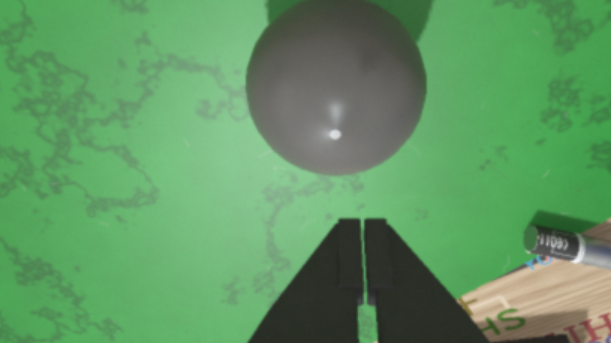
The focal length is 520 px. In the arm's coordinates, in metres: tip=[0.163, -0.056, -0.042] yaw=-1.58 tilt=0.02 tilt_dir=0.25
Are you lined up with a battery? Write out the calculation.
Battery: pixel (577, 247)
Going straight down, the gripper lands at: (357, 148)
Offset right in the image ≈ 0.112 m
Offset up in the image ≈ -0.091 m
Image right, in the arm's axes = (cos(yaw), sin(yaw)) = (cos(-1.58), sin(-1.58)) = (-0.009, -1.000)
Image up, in the arm's axes = (-sin(yaw), cos(yaw)) = (1.000, -0.009)
Move = offset right * image right + offset up * image up = 0.112 * (-0.009, -1.000) + (-0.091) * (1.000, -0.009) = (-0.092, -0.111) m
Goal = tip + move = (0.163, -0.056) + (-0.092, -0.111) = (0.071, -0.167) m
Length of the move = sqrt((-0.092)^2 + (-0.111)^2) = 0.144 m
Lined up (within 0.02 m)? 0.144 >= 0.02, so no
